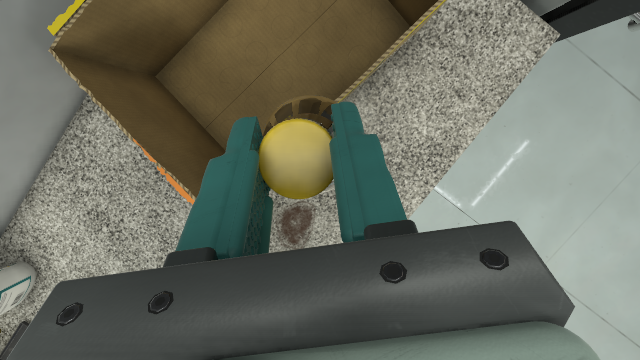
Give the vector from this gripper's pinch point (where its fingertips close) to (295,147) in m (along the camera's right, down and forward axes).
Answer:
(0.000, 0.006, -0.022)

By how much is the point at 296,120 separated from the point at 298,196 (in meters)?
0.029

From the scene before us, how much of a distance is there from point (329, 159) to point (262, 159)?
0.026 m

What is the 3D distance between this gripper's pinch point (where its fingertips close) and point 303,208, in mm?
504

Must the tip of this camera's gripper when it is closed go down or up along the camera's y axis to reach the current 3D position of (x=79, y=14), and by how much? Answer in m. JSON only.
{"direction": "up", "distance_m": 0.165}

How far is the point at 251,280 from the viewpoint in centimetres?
6.4

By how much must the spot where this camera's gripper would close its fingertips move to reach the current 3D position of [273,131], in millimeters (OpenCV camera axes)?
(-9, 0, -23)

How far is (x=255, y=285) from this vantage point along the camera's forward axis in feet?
0.208

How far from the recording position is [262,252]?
0.373ft

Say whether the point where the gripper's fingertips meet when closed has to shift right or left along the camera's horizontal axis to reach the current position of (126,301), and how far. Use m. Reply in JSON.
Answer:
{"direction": "left", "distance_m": 0.028}

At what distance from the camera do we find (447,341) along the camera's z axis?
0.166ft

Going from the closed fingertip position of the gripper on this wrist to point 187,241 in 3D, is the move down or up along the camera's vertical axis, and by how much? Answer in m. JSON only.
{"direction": "down", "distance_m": 0.035}

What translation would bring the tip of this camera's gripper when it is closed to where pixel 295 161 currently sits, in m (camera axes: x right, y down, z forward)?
(0.000, 0.012, -0.021)

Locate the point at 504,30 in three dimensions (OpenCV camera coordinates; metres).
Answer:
(0.317, -0.257, 0.589)

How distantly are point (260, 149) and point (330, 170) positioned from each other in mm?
28

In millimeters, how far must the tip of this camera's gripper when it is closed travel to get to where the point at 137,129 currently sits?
347

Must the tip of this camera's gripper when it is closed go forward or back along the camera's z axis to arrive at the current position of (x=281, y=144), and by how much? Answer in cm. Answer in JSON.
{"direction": "back", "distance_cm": 2.2}

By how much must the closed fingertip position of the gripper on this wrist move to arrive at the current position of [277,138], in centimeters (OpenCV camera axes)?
(-0.7, 0.3, -2.2)

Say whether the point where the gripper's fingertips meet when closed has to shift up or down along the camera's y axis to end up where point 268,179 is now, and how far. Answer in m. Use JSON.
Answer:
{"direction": "down", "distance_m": 0.019}

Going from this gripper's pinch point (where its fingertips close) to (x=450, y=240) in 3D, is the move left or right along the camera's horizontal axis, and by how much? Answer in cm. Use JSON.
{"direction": "right", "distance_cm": 3.4}
